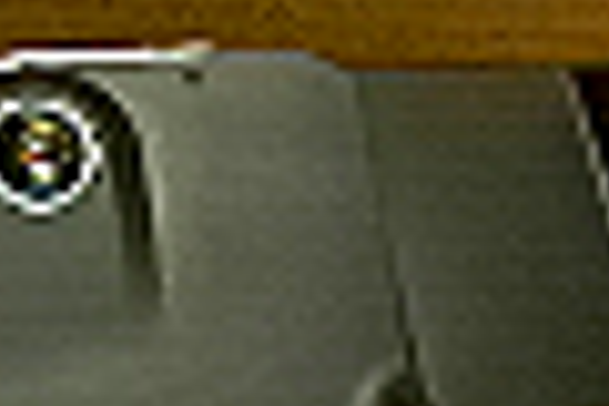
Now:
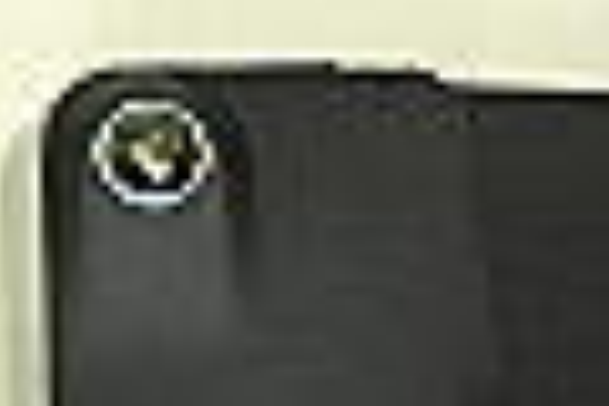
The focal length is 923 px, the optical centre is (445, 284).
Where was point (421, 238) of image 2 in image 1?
[319, 226]
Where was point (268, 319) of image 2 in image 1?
[168, 316]
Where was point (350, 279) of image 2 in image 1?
[249, 270]
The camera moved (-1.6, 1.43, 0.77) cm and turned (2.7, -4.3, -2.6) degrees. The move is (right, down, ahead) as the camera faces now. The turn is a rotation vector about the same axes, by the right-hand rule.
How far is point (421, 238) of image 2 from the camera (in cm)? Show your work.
Same point in image 1: (319, 226)
Lens distortion: small
Without the rotation = (319, 226) rotated by (-2.7, 4.3, 2.6) degrees = (391, 266)
Shift in x = 391 - 421 = -30 px
Pixels from centre = 391 - 445 = -54 px
Depth = (focal length × move right - pixels from centre × move ahead) / shift = (923 × (-1.6) - (-54) × 0.77) / (-30) = (-1476.8 - (-41.58)) / (-30) = -1435.22 / (-30) = 47.8 cm
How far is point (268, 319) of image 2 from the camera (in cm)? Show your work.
Same point in image 1: (168, 316)
Lens distortion: small
Without the rotation = (168, 316) rotated by (-2.7, 4.3, 2.6) degrees = (239, 348)
Shift in x = 239 - 268 = -29 px
Pixels from centre = 239 - 445 = -206 px
Depth = (focal length × move right - pixels from centre × move ahead) / shift = (923 × (-1.6) - (-206) × 0.77) / (-29) = (-1476.8 - (-158.62)) / (-29) = -1318.18 / (-29) = 45.5 cm
